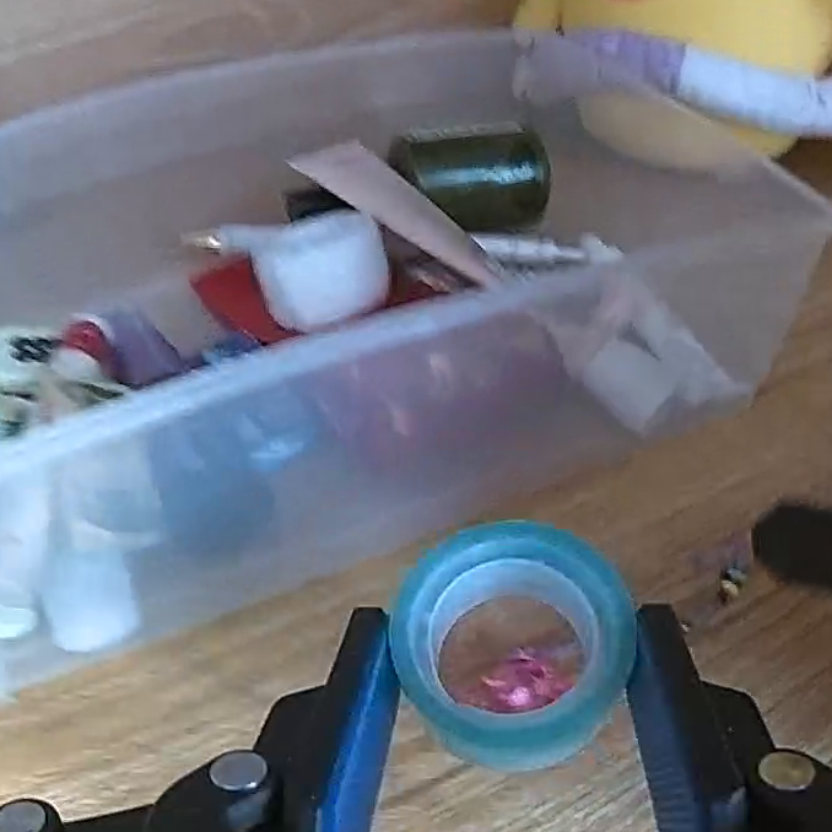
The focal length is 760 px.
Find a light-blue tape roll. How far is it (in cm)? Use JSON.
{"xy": [477, 567], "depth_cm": 12.1}
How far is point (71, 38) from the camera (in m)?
0.256
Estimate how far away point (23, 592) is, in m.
0.124
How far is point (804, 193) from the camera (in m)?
0.192
